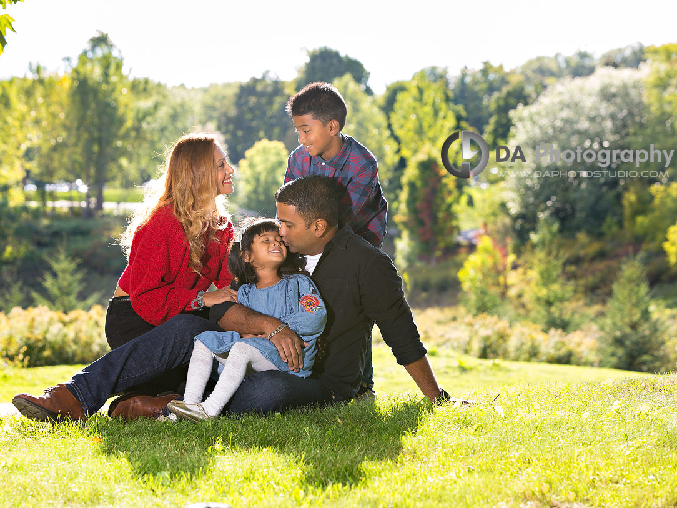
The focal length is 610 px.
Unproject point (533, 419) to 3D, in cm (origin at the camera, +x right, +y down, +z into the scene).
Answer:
(104, 88, 331)

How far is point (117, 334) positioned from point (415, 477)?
7.50ft

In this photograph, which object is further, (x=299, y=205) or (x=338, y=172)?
(x=338, y=172)

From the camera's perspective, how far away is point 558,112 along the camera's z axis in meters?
27.6

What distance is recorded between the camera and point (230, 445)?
3.03 metres

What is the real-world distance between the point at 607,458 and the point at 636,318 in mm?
11595

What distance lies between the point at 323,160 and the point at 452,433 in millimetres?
2402

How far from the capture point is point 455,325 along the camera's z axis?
16515 mm

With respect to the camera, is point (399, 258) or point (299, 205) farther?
point (399, 258)

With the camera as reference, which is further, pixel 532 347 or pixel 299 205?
pixel 532 347

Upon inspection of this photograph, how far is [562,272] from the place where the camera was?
84.9 feet

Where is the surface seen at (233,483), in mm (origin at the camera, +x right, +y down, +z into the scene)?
(-445, 974, 2598)

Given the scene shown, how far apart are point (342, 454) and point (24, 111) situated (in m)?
37.5

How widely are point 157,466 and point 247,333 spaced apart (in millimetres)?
1009

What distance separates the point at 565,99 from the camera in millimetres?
27664

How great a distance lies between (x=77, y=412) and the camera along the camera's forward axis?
3536 millimetres

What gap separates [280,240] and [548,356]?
10.1 metres

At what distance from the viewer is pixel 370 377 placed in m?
4.54

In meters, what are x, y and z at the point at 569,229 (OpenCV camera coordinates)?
(10.43, -1.13, 28.08)

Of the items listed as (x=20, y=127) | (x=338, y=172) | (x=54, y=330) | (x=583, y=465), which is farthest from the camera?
(x=20, y=127)

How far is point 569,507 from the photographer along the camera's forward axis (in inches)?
94.5

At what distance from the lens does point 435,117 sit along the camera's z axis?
36767mm

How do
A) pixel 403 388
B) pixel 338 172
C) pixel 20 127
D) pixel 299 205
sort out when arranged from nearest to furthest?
pixel 299 205
pixel 338 172
pixel 403 388
pixel 20 127
